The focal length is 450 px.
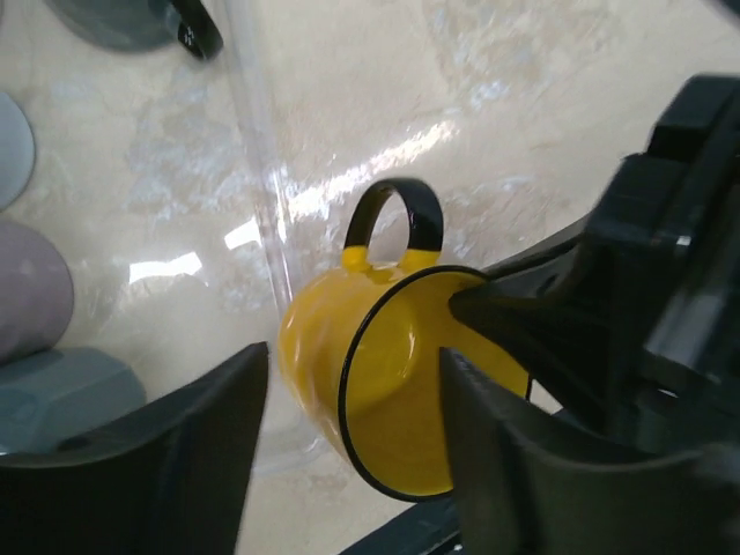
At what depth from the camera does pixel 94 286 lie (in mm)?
276

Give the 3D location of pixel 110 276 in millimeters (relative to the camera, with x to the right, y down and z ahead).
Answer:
(-166, -3, 277)

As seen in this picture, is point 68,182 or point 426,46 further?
point 426,46

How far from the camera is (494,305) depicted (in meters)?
0.163

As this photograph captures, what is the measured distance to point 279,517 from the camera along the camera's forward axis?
298 millimetres

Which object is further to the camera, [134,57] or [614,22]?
[614,22]

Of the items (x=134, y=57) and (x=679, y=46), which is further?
(x=679, y=46)

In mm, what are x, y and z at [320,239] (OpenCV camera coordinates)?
(-37, -27, 298)

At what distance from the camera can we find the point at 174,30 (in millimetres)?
264

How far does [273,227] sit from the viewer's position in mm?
293

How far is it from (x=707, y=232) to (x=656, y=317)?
0.018 m

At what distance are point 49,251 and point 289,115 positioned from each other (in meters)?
0.167

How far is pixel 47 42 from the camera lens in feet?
0.879

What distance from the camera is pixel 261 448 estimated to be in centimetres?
29.5

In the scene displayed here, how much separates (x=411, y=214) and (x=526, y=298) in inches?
2.10

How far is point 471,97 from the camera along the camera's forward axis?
313mm

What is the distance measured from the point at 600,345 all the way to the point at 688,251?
62 millimetres

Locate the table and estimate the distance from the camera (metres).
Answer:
[555, 93], 0.323 metres
